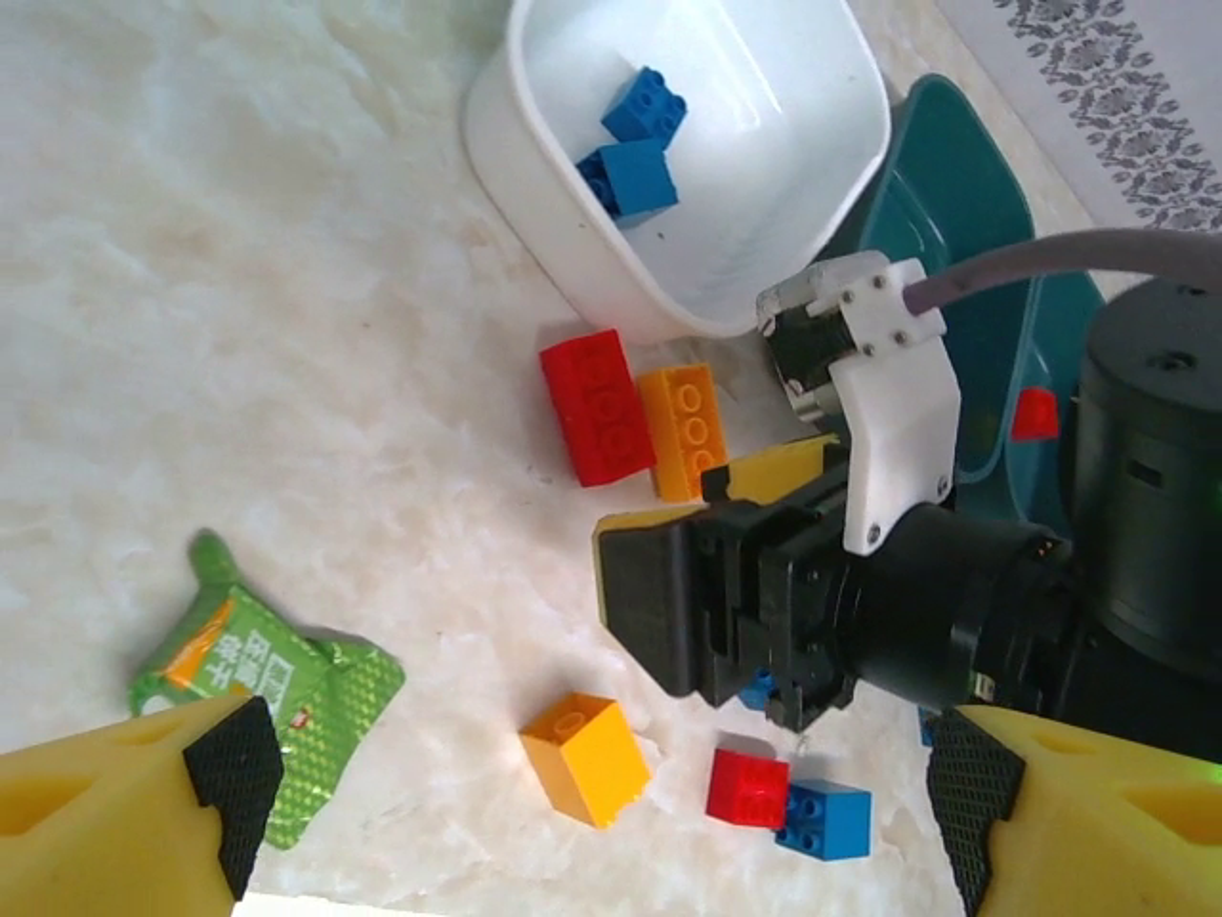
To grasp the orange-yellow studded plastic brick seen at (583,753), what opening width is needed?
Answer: 0.040 m
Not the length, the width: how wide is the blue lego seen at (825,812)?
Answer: 0.045 m
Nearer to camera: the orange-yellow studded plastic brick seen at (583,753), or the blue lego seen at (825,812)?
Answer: the orange-yellow studded plastic brick
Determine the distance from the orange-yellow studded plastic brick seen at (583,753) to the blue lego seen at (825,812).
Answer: 0.156 m
